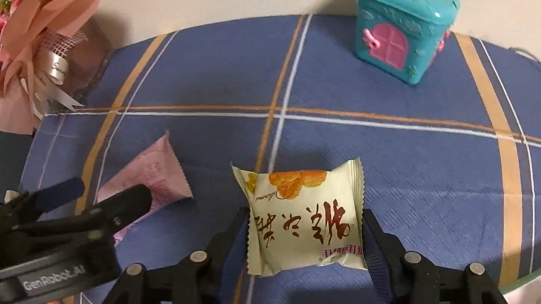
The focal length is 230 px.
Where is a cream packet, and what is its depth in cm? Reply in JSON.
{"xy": [304, 218], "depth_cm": 10.8}
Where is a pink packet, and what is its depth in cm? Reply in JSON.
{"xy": [149, 176], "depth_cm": 14.4}
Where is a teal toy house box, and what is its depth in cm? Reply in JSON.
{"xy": [403, 27], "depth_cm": 14.2}
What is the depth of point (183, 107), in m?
0.201
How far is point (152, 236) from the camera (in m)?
0.151
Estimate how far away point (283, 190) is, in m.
0.117
